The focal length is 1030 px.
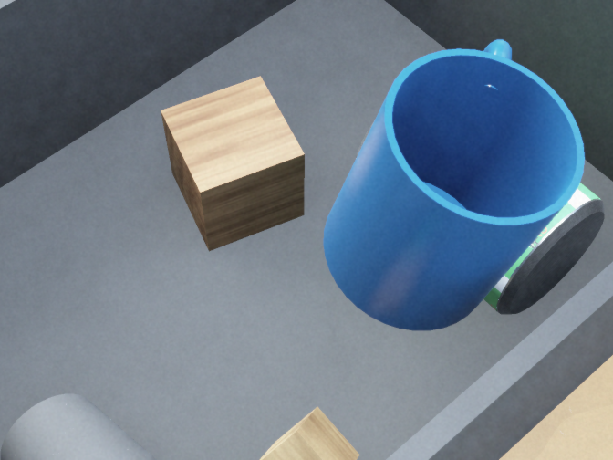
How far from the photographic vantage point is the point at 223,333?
0.523 m

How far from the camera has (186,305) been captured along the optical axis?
0.532 meters

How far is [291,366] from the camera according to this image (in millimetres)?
514

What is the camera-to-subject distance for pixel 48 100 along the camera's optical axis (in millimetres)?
551

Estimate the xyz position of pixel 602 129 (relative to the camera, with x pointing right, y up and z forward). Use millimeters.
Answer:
(160, 54, 555)

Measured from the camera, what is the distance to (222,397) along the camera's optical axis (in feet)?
1.656

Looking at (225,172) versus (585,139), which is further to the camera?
(585,139)

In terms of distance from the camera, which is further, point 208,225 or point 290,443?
point 208,225

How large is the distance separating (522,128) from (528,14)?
0.474ft

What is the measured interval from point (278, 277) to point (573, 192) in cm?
19.8

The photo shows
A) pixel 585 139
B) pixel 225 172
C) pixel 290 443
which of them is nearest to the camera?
pixel 290 443

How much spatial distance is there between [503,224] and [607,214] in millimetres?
215

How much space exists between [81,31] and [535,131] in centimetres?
24.7

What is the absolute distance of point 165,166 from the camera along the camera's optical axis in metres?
0.579

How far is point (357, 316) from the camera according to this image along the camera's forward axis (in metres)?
0.529

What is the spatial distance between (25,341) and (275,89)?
0.680 ft

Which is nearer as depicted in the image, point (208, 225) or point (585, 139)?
point (208, 225)

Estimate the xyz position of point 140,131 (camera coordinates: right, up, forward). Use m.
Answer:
(-0.096, 0.057, 0.592)

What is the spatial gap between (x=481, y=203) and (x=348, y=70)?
17.7 centimetres

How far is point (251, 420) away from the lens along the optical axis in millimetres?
498

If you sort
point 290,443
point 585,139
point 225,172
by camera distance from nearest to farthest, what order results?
1. point 290,443
2. point 225,172
3. point 585,139

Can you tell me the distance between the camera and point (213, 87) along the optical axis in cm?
61.0

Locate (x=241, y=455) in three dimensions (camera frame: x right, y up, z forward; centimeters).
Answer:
(-3.1, -10.8, 48.9)
